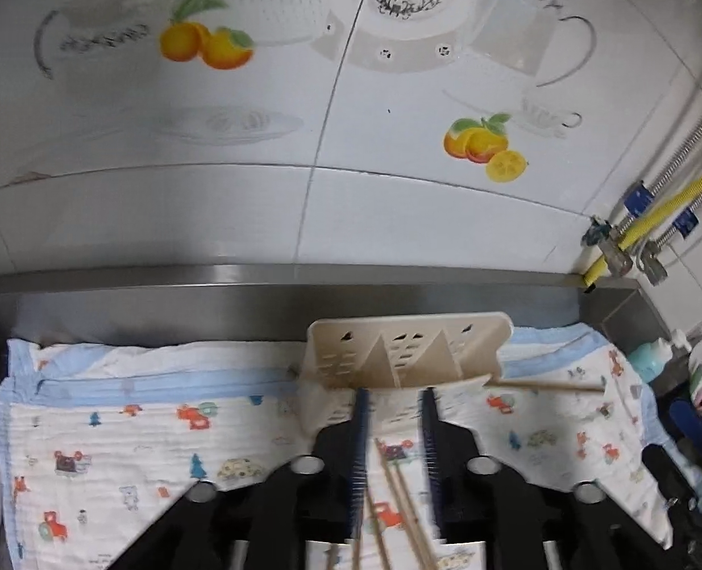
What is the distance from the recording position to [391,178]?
0.967ft

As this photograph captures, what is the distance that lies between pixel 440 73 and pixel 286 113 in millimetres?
117

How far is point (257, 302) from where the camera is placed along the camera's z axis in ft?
1.115

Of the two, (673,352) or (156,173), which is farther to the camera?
(673,352)

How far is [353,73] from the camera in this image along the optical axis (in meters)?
0.215

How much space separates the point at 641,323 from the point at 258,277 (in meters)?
0.677

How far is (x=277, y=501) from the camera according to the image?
2.47 inches

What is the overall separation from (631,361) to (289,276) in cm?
59.9

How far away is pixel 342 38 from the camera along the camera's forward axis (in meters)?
0.192

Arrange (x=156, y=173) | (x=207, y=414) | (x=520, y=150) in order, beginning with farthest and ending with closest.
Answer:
(x=207, y=414) → (x=520, y=150) → (x=156, y=173)

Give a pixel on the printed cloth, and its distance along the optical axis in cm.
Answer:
(152, 453), 28.7 cm

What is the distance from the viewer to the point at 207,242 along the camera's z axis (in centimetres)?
30.6

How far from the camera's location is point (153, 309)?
0.312 meters

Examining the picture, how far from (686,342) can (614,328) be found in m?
0.181

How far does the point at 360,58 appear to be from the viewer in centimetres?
20.6

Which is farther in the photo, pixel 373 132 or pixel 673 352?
pixel 673 352

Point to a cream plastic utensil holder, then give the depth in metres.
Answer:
(402, 348), 0.336 metres

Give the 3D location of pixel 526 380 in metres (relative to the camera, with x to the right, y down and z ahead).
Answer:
(0.257, 0.139, 0.456)

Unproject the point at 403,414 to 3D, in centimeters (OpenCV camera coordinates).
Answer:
(4.7, 12.1, 31.0)
